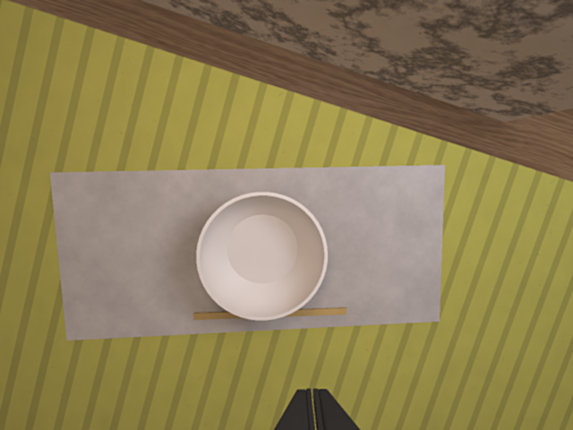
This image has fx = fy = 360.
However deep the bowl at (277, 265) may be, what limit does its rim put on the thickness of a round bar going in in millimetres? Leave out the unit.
165

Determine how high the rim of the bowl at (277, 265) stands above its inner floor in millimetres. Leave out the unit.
49

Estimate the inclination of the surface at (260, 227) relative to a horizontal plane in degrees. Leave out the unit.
0

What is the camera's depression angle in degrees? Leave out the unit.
82

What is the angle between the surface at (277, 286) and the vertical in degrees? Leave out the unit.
54

